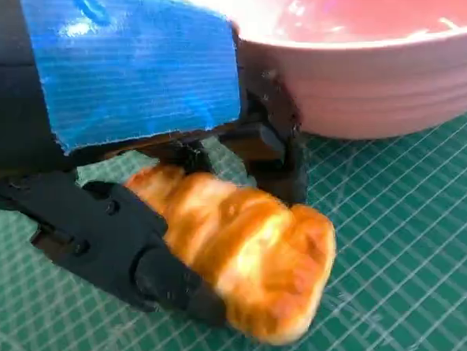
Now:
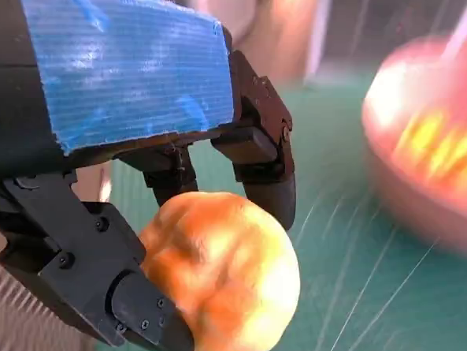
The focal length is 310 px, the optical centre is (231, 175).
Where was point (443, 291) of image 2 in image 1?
[382, 219]
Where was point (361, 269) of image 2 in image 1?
hidden
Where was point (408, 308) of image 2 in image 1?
[346, 263]
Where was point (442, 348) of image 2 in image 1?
[406, 298]
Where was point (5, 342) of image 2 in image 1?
out of view
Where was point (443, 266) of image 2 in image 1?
[372, 187]
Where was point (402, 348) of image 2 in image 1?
[354, 325]
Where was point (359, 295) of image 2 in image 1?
hidden
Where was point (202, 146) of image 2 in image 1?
hidden
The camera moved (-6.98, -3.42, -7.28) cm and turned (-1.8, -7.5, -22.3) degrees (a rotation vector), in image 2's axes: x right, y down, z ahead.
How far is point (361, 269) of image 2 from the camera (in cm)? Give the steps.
In image 1: hidden, so can't triangulate
Estimated depth ≈ 23.5 cm
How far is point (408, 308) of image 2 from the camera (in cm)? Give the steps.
In image 1: (346, 263)
Lens distortion: small
Without the rotation = (346, 263) rotated by (1.8, 7.5, 22.3) degrees = (349, 303)
Parallax in x = 349 − 408 = -59 px
Pixels from centre = 349 − 231 = 118 px
Depth = (focal length × move right − pixels from centre × move ahead) ÷ parallax = (310 × (-6.98) − 118 × (-7.28)) ÷ (-59) = (-2163.8 − (-859.04)) ÷ (-59) = -1304.76 ÷ (-59) = 22.1 cm
